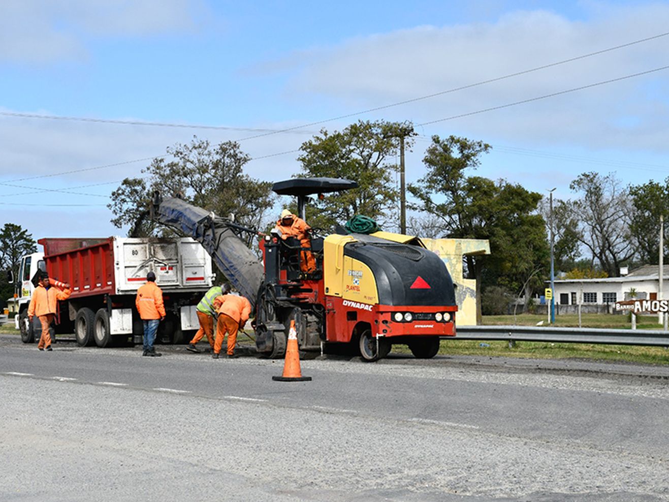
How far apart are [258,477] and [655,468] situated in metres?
3.03

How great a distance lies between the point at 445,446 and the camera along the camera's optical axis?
27.5 feet

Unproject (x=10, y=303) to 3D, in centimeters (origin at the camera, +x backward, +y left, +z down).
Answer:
(-5707, 1901, 309)

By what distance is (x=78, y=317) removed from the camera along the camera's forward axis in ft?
85.4

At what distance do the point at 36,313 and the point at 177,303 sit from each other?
367cm

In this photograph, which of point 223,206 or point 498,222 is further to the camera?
point 498,222

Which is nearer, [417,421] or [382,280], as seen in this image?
[417,421]

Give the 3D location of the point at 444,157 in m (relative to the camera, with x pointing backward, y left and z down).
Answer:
(-60.18, -6.83, -5.83)

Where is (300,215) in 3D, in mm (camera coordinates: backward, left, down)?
(-20634, 725, -752)

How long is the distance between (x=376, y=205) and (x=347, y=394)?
1440 inches

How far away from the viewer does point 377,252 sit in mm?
17634

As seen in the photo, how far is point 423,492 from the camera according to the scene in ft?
21.9

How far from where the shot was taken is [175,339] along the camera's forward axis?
25278 mm

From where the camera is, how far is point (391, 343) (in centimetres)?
1752

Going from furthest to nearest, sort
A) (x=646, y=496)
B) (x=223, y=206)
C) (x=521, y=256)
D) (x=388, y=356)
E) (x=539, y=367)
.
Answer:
(x=521, y=256) > (x=223, y=206) > (x=388, y=356) > (x=539, y=367) > (x=646, y=496)

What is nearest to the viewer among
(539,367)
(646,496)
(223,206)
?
(646,496)

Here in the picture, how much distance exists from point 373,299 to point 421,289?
3.07 ft

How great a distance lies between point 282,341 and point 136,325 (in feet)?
24.0

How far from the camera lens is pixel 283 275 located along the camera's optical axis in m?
19.5

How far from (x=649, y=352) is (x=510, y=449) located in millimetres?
13860

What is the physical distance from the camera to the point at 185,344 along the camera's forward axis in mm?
25182

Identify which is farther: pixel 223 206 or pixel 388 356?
pixel 223 206

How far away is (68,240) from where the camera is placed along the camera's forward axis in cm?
2874
